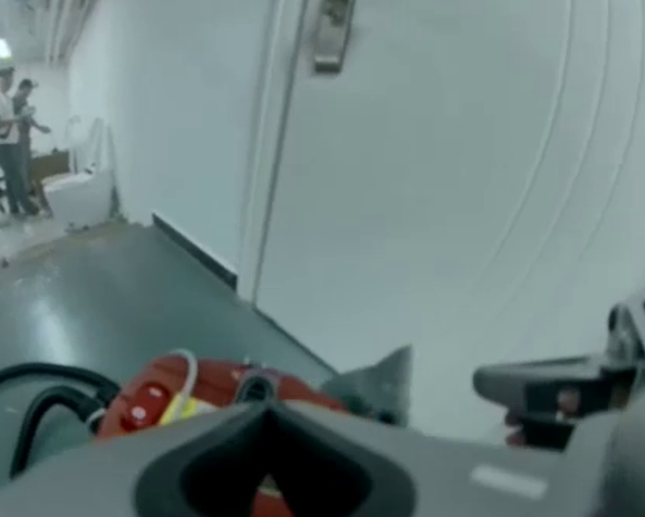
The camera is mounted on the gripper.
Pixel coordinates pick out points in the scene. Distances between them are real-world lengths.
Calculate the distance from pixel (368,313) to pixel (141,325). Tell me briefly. Just about 78.8 cm.
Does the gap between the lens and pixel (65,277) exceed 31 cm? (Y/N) Y
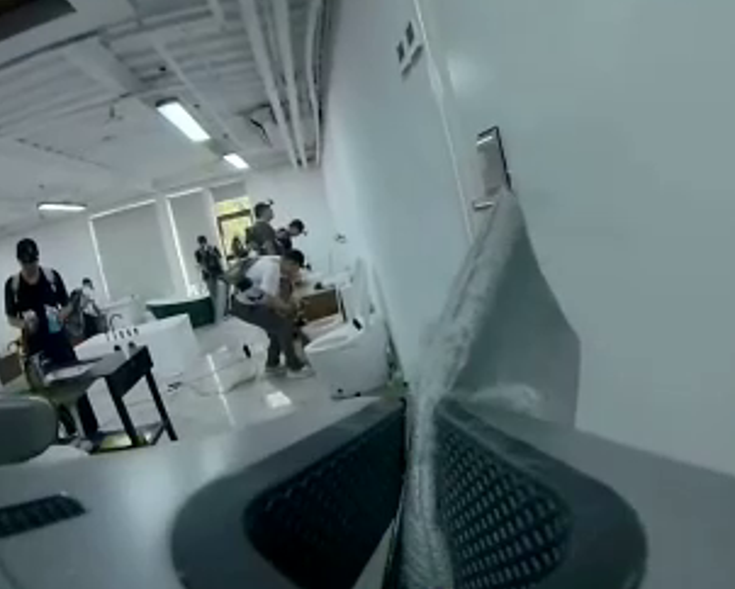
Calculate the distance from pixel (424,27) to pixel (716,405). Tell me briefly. Just about 87.6 cm.
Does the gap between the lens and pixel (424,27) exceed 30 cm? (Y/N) Y
